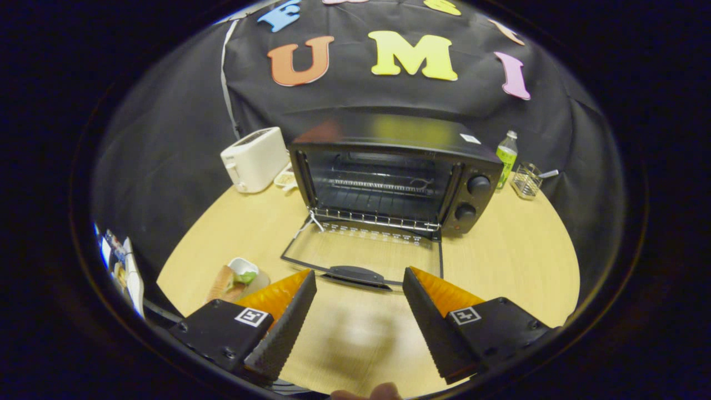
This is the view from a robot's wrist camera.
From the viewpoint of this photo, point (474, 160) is 0.204 meters away.
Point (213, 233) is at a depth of 0.347 meters.
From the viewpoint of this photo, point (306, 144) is 0.257 meters away.
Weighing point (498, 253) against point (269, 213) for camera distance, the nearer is point (498, 253).
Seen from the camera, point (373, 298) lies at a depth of 0.241 meters.
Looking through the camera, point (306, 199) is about 0.347 meters away.
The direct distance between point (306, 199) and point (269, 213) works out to 0.146 meters.
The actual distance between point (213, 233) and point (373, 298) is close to 0.433 meters.
